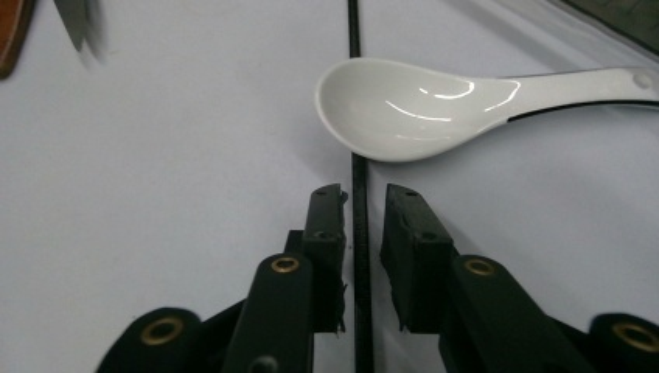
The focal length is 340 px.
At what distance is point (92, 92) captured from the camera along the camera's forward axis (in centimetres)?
15.1

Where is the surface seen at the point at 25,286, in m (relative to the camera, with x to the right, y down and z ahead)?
(-0.109, 0.036, 0.121)

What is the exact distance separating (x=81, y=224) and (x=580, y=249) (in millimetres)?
179

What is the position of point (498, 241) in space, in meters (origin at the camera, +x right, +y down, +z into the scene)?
(0.058, 0.018, 0.115)

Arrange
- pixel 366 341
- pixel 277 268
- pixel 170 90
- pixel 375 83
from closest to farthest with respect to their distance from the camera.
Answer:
pixel 277 268 < pixel 366 341 < pixel 375 83 < pixel 170 90

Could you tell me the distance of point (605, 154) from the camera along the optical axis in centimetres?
12.2

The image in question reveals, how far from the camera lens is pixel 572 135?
4.96 inches

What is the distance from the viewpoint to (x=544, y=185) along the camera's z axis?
12.0 cm

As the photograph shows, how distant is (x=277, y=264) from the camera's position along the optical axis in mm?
71

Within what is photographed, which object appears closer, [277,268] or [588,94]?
[277,268]

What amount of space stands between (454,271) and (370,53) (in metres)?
0.110

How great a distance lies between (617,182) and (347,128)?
0.320ft

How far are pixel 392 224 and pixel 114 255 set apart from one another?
10.3cm

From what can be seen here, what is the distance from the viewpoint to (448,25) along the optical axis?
149 mm

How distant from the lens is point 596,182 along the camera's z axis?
119 mm

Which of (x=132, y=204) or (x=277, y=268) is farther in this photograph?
(x=132, y=204)

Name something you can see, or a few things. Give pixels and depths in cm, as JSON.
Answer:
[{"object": "black chopstick", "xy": [359, 221], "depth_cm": 11.2}, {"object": "white spoon", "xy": [420, 109], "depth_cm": 12.8}]

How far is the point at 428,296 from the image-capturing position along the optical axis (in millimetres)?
72
